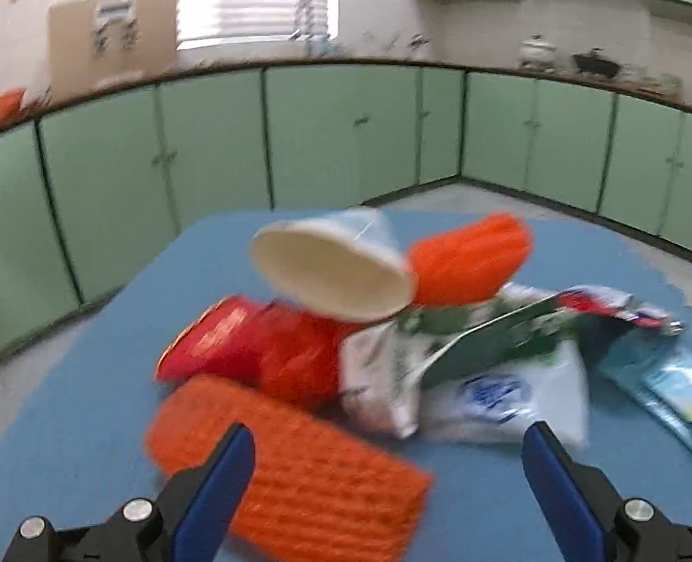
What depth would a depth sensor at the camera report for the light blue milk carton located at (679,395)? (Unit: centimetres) approx. 18.5 cm
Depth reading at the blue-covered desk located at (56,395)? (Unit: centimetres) approx. 24.8 cm
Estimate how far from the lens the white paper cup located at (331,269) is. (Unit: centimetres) approx. 20.7 cm
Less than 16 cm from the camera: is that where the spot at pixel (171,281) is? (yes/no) no
